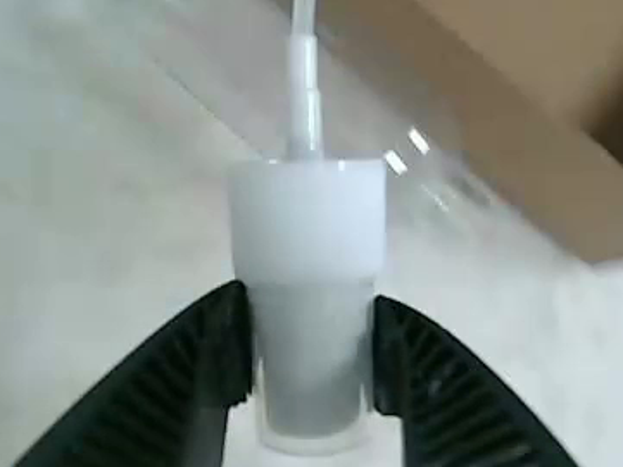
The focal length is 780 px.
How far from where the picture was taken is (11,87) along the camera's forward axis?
0.696ft

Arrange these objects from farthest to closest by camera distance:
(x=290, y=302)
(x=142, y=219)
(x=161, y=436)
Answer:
(x=142, y=219) > (x=290, y=302) > (x=161, y=436)

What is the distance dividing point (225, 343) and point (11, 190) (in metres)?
0.109

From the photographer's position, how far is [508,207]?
0.771 ft

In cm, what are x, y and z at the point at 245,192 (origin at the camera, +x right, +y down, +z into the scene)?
(-1.1, -0.7, 13.0)

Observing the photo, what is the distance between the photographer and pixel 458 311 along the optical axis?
0.221 m

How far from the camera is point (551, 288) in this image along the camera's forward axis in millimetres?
229

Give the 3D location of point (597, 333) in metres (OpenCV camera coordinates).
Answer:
(0.085, 0.030, 0.228)

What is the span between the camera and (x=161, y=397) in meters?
0.108

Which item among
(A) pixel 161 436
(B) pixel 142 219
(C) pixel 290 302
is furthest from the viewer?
(B) pixel 142 219

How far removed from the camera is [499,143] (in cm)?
21.8

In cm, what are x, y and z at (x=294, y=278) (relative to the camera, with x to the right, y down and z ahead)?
(-0.3, 0.7, 12.7)

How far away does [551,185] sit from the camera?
0.716 feet

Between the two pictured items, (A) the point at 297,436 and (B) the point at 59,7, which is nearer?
(A) the point at 297,436

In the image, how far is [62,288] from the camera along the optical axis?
202mm

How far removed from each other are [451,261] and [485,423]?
125 millimetres

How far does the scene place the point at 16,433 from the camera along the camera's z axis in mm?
191

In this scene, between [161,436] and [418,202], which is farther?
[418,202]

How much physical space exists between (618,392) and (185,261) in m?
0.131

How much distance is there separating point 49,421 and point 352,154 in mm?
108

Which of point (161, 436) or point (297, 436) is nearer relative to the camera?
point (161, 436)

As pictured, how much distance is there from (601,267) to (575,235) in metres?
0.016

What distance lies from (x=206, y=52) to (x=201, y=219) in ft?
0.164
